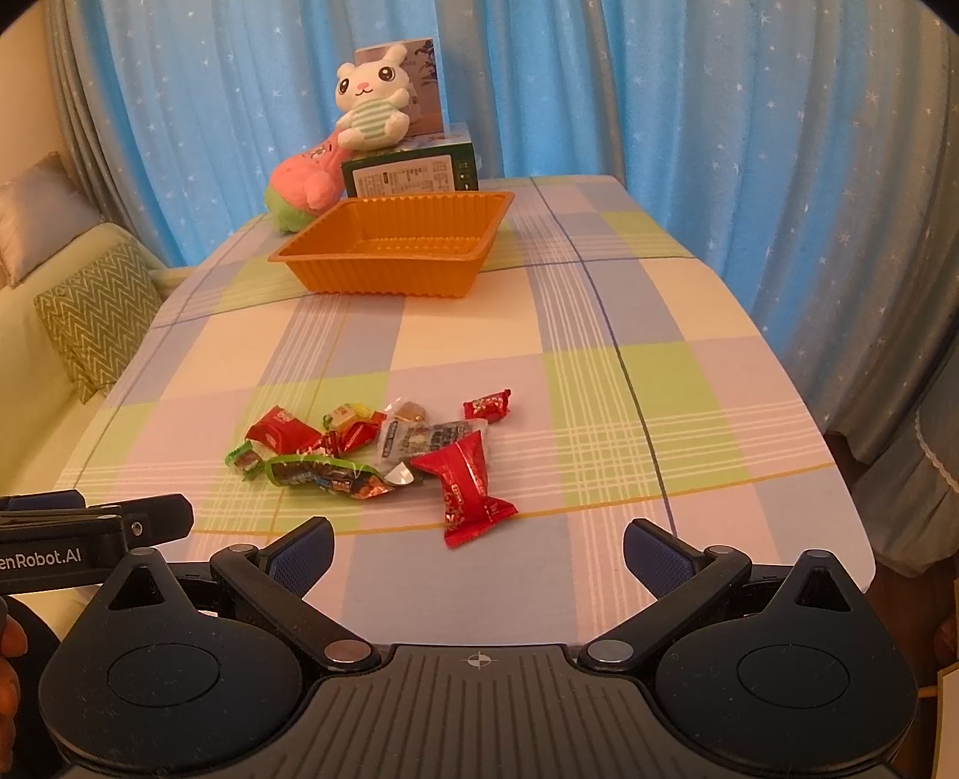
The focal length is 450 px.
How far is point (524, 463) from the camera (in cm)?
33.4
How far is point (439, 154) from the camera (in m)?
0.587
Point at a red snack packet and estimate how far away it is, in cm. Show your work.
Location: (457, 464)
Edges: (445, 447), (484, 532)
Span in the image = sqrt((484 - 445)**2 + (532 - 447)**2) = 94 px
True span ~ 6.2 cm
Depth = focal length * true span / span in the image = 450 * 6.2 / 94 = 29.7 cm
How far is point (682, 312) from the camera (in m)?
0.448
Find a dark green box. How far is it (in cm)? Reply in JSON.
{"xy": [421, 163], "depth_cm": 59.6}
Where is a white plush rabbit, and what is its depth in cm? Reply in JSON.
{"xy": [371, 90], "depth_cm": 54.1}
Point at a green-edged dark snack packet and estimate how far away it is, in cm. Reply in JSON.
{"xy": [331, 474], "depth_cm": 30.8}
